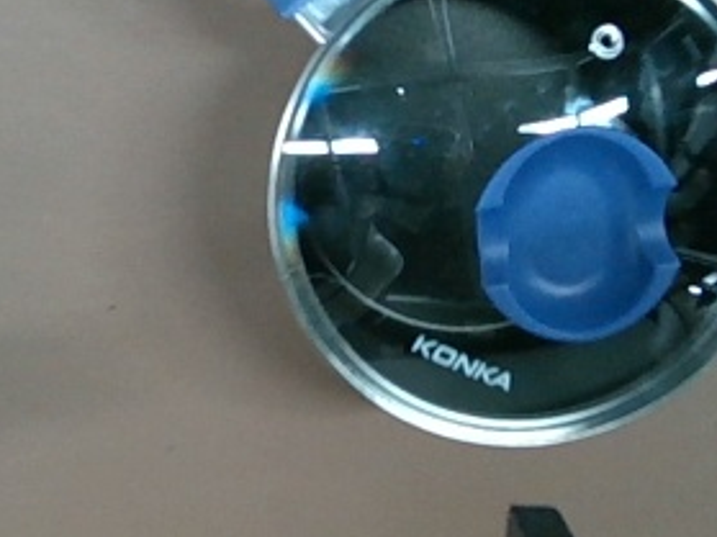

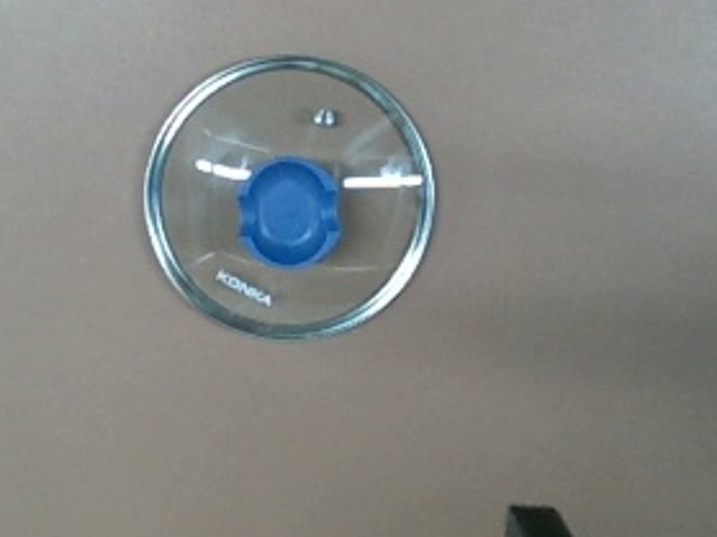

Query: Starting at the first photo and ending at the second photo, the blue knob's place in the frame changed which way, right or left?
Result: left
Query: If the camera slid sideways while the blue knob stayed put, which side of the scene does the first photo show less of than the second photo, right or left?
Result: right
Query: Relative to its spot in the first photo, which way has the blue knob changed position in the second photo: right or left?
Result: left
